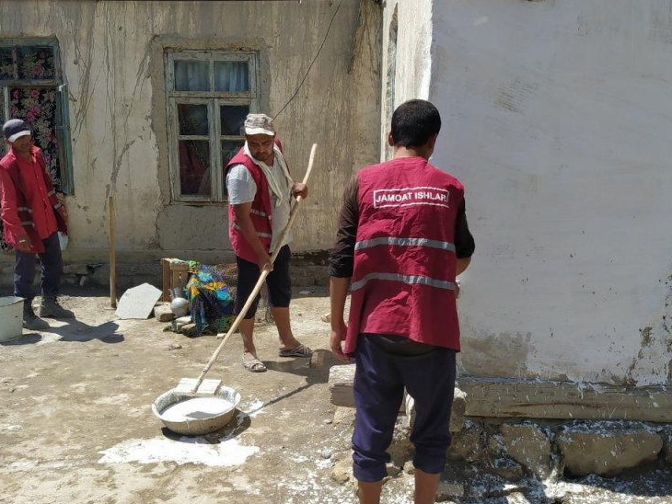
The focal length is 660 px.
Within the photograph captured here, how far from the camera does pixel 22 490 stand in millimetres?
3335

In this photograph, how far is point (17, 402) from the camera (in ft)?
14.5

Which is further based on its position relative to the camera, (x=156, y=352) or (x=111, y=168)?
(x=111, y=168)

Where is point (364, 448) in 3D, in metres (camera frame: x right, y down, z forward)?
(0.11, 0.78, 2.62)

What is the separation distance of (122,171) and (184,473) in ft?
14.6

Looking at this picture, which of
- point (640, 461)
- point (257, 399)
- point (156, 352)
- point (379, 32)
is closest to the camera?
point (640, 461)

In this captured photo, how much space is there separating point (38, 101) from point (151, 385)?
4.05 metres

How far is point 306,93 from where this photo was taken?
22.8 ft

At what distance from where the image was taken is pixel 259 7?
22.4ft

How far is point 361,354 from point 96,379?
2908mm

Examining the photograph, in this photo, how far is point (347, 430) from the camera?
12.5 feet

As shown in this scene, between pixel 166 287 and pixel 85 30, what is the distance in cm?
286

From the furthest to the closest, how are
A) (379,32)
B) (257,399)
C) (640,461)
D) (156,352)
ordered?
1. (379,32)
2. (156,352)
3. (257,399)
4. (640,461)

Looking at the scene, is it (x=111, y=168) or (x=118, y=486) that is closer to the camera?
(x=118, y=486)

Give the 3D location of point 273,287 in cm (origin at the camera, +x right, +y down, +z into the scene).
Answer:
(-45, 26, 482)

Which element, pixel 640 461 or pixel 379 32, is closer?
pixel 640 461

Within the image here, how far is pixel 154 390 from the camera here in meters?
4.60

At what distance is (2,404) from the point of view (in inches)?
173

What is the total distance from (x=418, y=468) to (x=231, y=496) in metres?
1.08

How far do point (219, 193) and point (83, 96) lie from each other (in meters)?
1.75

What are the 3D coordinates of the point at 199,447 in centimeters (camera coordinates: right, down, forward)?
(-77, 111, 374)

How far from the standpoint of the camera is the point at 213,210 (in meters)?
7.12

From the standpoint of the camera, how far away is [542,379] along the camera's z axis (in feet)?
11.2
